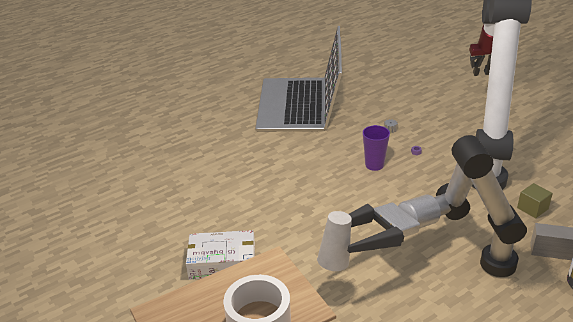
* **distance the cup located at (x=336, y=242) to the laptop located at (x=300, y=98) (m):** 0.8
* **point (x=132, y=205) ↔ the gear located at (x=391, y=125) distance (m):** 0.8
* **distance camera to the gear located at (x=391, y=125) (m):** 1.9
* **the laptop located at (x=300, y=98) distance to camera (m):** 2.0
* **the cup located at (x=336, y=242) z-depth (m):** 1.3
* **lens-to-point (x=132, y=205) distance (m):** 1.6
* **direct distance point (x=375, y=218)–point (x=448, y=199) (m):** 0.2
